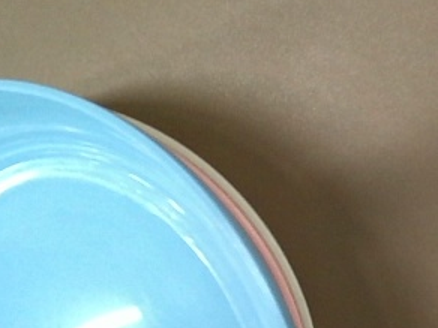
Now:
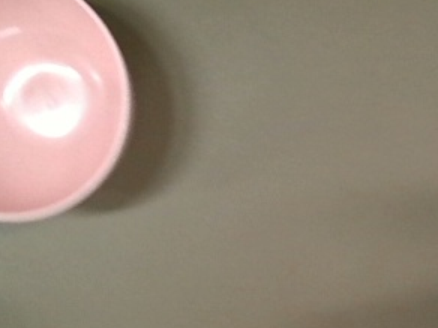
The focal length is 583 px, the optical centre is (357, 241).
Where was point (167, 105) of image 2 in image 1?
out of view
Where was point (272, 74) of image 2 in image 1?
out of view
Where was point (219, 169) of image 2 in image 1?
out of view
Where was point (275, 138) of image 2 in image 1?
out of view
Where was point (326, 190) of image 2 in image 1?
out of view
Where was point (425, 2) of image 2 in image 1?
out of view
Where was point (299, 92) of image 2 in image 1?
out of view
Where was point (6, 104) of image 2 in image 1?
out of view
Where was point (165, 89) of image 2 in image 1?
out of view
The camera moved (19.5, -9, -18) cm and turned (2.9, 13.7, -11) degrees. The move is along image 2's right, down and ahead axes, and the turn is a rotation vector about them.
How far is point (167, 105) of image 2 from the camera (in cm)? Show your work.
Match in image 1: out of view, so can't triangulate
Depth ~ 36.8 cm
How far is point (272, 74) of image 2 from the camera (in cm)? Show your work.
Match in image 1: out of view, so can't triangulate
Depth ~ 36.7 cm
